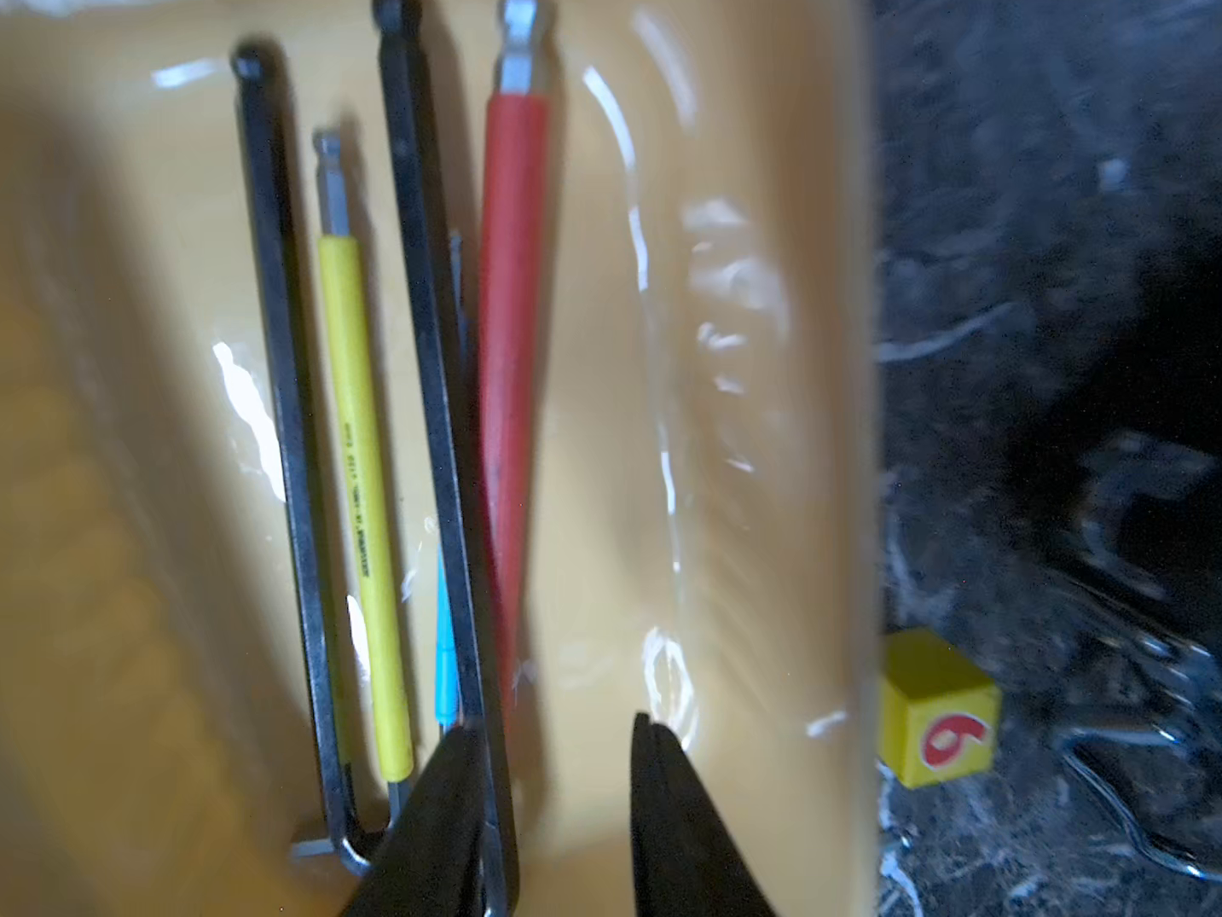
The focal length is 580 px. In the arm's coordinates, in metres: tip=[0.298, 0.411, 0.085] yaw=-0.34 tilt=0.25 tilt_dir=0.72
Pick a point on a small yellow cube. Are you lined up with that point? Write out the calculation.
Small yellow cube: pixel (942, 698)
Where the gripper would land: (528, 576)
Gap right in the picture ≈ 0.116 m
Gap up in the picture ≈ -0.037 m
Picture right, in the arm's axes = (cos(yaw), sin(yaw)) = (cos(-0.34), sin(-0.34)) = (0.943, -0.333)
Picture up, in the arm's axes = (-sin(yaw), cos(yaw)) = (0.333, 0.943)
Move = gap right * picture right + gap up * picture up = 0.116 * (0.943, -0.333) + (-0.037) * (0.333, 0.943) = (0.097, -0.074) m
New position = tip + move = (0.298, 0.411) + (0.097, -0.074) = (0.395, 0.337) m
Length of the move = sqrt(0.097^2 + (-0.074)^2) = 0.122 m
Lined up (within 0.02 m)? 0.122 >= 0.02, so no
